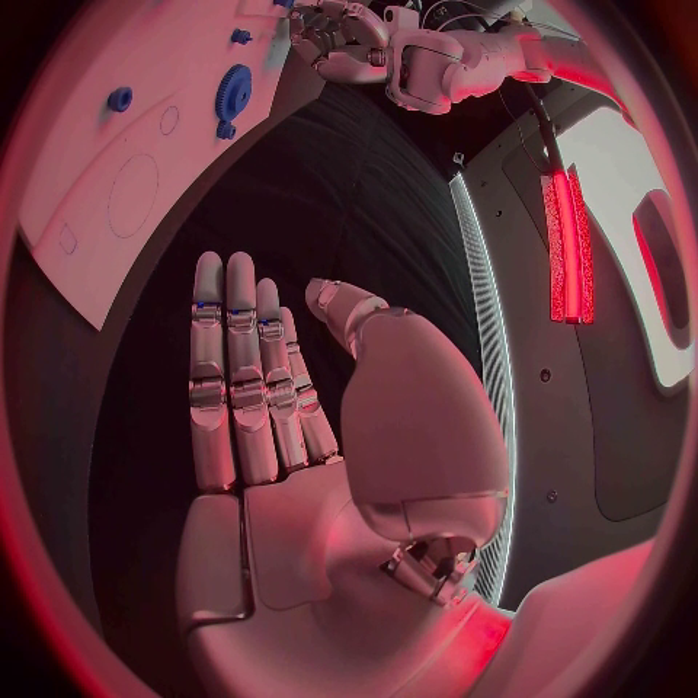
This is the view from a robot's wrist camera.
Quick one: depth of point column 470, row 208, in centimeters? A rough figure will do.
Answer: The depth is 202 centimeters.
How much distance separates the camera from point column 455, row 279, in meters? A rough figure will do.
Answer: Estimated at 1.58 meters.
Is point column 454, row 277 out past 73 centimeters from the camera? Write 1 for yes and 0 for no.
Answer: 1
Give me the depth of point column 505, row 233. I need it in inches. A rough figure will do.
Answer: Its depth is about 58 inches.
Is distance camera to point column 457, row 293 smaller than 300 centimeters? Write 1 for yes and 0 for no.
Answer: 1
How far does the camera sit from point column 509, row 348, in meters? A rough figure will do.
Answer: Maybe 1.35 meters.
